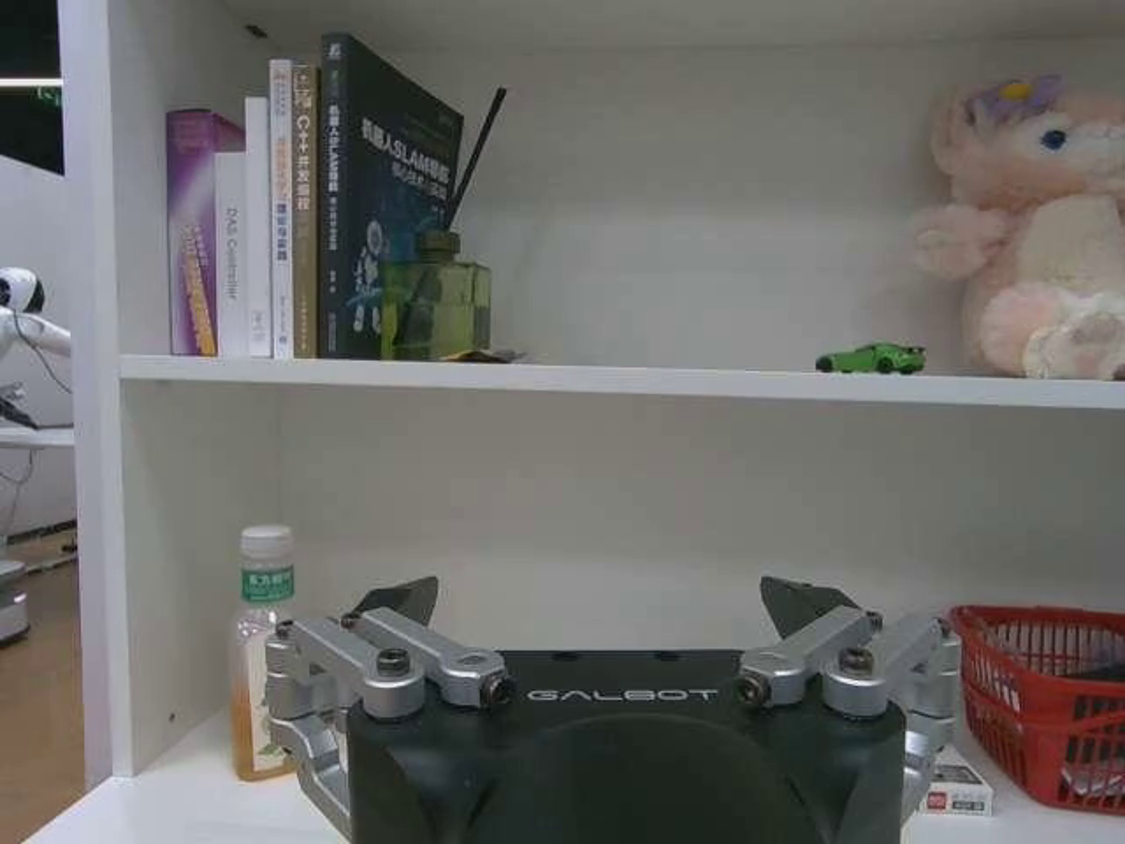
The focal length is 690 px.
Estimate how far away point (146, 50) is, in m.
0.55
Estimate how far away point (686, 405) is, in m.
0.72
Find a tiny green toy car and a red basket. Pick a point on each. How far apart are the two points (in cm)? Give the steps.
Tiny green toy car: at (872, 359), depth ~ 52.9 cm
Red basket: at (1046, 695), depth ~ 54.1 cm
Difference across the image ~ 29.9 cm
Depth difference = 54.1 - 52.9 = 1.2 cm
Total distance = sqrt(difference across the image**2 + depth difference**2) = sqrt(29.9**2 + 1.2**2) = 29.9 cm
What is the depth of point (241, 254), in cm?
57.0
